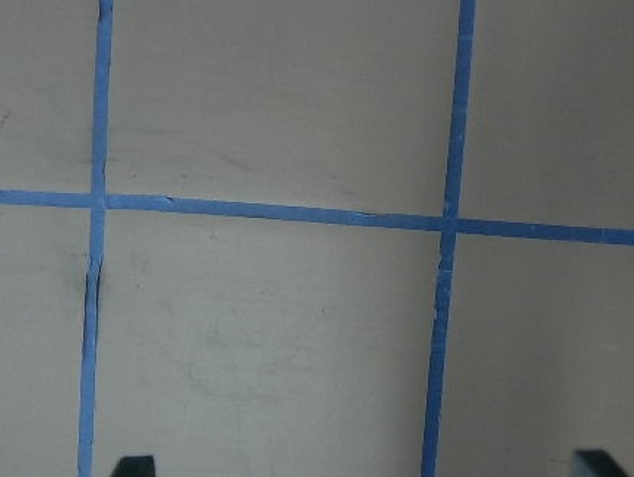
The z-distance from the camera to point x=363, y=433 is 46.5 centimeters.
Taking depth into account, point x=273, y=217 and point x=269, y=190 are 1.8 centimeters apart.
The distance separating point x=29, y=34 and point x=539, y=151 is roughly 35.2 centimeters.
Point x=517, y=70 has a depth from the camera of 43.5 centimeters.
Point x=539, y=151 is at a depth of 43.9 centimeters.
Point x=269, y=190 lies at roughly 45.5 centimeters from the camera.
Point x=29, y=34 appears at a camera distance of 45.8 centimeters.
